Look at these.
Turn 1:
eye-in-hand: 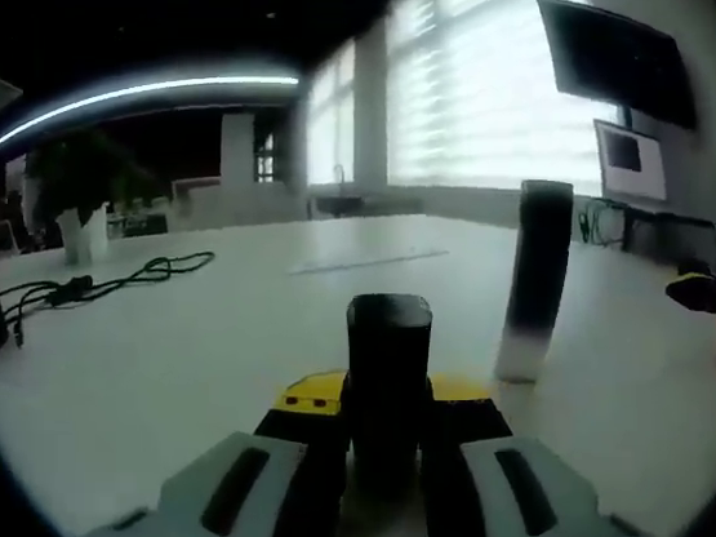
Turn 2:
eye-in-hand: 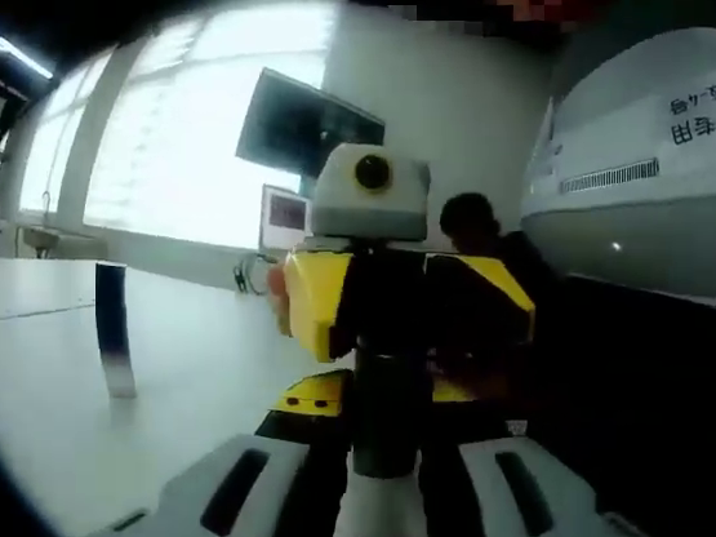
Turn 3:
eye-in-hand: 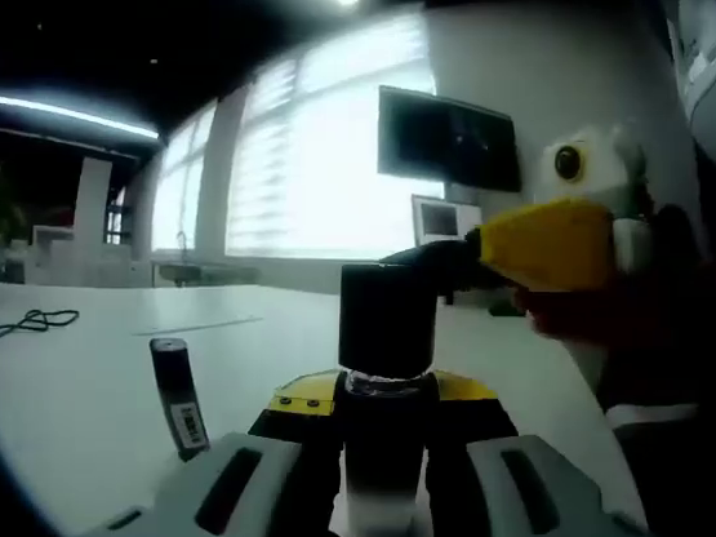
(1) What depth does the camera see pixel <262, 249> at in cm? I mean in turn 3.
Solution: The camera is 189.2 centimeters from pixel <262, 249>.
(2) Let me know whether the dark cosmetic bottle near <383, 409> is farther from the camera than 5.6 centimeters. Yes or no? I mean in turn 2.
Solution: Yes.
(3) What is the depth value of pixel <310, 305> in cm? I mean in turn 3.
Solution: It's about 80.1 centimeters away.
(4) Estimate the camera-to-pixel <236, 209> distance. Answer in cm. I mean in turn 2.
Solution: Its depth is about 126.8 centimeters.
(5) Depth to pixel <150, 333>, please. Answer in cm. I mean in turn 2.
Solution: 33.7 centimeters from the camera.
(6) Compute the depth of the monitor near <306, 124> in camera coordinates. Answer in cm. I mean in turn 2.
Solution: About 92.0 centimeters.
